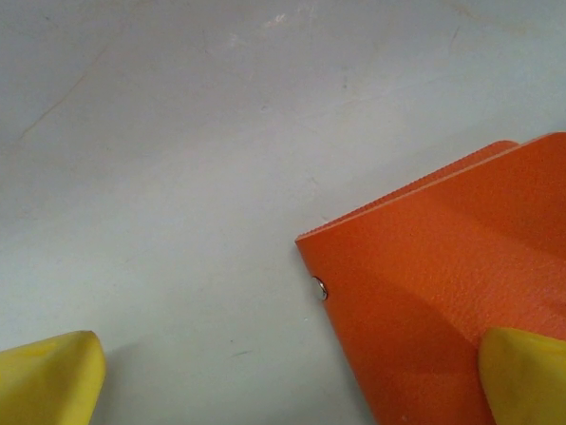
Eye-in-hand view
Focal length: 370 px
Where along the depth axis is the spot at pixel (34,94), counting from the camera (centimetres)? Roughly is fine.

11 cm

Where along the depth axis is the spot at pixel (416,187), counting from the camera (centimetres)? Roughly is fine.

10 cm

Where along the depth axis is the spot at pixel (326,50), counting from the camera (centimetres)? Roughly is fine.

11 cm

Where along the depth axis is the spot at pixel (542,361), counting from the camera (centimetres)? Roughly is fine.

7 cm

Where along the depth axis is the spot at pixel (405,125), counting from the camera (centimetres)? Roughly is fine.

11 cm

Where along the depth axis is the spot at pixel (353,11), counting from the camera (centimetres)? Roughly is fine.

11 cm

